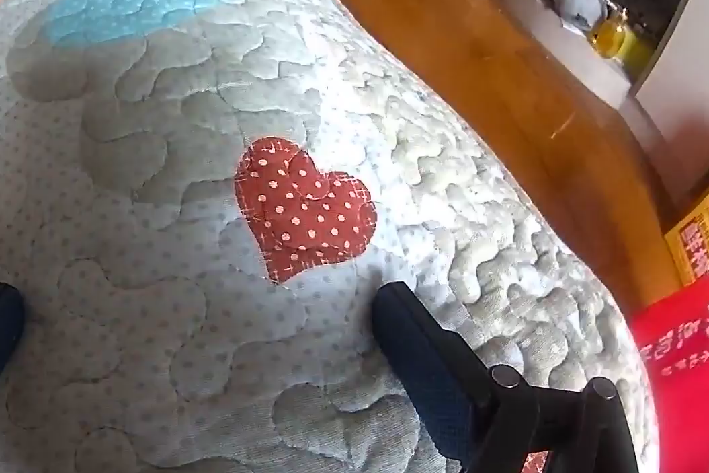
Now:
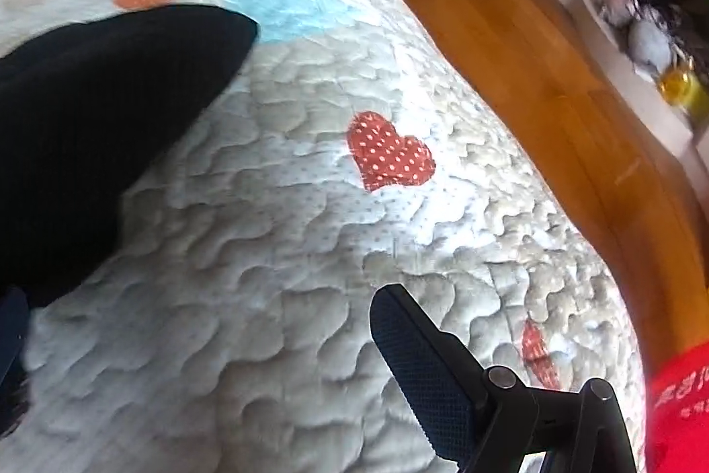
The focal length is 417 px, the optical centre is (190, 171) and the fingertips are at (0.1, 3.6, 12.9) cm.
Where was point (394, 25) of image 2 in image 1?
out of view
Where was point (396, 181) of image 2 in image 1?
[320, 257]
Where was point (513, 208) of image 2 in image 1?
[489, 248]
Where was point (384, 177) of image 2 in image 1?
[301, 253]
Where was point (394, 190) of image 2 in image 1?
[319, 273]
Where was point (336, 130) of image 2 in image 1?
[217, 177]
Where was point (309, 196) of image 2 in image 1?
[174, 295]
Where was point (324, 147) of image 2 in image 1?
[199, 210]
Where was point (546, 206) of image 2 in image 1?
[528, 226]
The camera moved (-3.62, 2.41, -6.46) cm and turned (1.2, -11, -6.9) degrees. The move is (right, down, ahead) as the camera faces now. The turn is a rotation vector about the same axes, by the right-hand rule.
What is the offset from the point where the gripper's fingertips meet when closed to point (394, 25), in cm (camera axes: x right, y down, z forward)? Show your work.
Same point in image 1: out of view, so can't triangulate
Depth by eye ≈ 23.7 cm
Right of the camera ≈ 13.3 cm
Down from the camera ≈ -9.6 cm
Offset = (right, down, depth) − fingertips = (13.3, -9.6, 23.7) − (0.1, 3.6, 12.9) = (13.2, -13.2, 10.8) cm
Is that point where the fingertips would close? no
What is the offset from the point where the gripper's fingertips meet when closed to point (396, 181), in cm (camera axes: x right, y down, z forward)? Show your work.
Same point in image 1: (320, 257)
Lens distortion: significant, but it mostly cancels in the depth
Without the rotation = (320, 257) rotated by (-1.2, 11, 6.9) degrees = (402, 295)
Disparity in y = 295 − 181 = 114 px
Pixels from centre = 295 − 171 = 124 px
Depth = (focal length × move down − pixels from centre × move ahead) / disparity = (417 × 2.41 − 124 × (-6.46)) / 114 = (1004.97 − (-801.04)) / 114 = 1806.01 / 114 = 15.8 cm
Right of the camera ≈ 8.6 cm
Down from the camera ≈ 0.4 cm
Offset = (right, down, depth) − fingertips = (8.6, 0.4, 15.8) − (0.1, 3.6, 12.9) = (8.5, -3.2, 2.9) cm
Is that point where the fingertips would close? no
